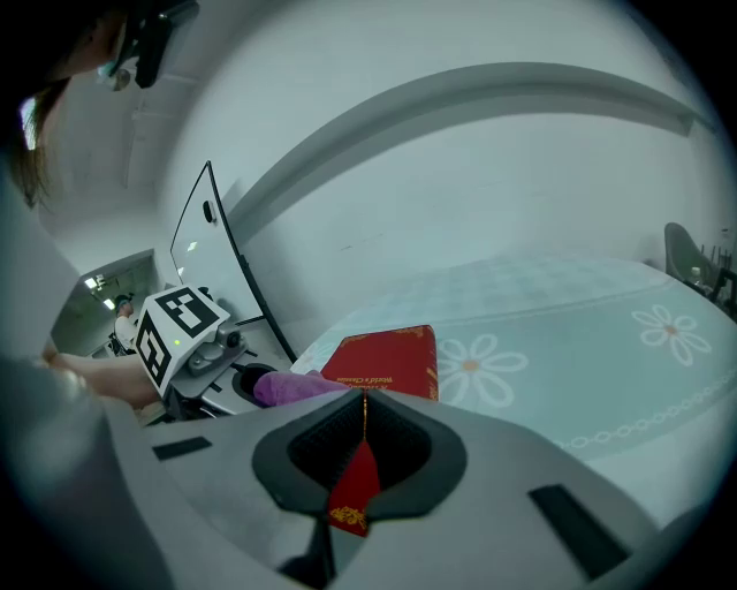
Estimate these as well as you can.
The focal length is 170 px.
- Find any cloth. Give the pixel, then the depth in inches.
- (x=293, y=387), 5 inches
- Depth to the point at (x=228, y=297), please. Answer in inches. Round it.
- Roughly 34 inches.
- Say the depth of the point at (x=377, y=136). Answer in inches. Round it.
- That's 23 inches.
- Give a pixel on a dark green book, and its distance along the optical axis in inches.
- I can't tell, because I don't see any dark green book.
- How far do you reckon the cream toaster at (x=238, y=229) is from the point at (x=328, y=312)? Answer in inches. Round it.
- The camera can't see the cream toaster from here.
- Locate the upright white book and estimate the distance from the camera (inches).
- I don't see any upright white book in this image.
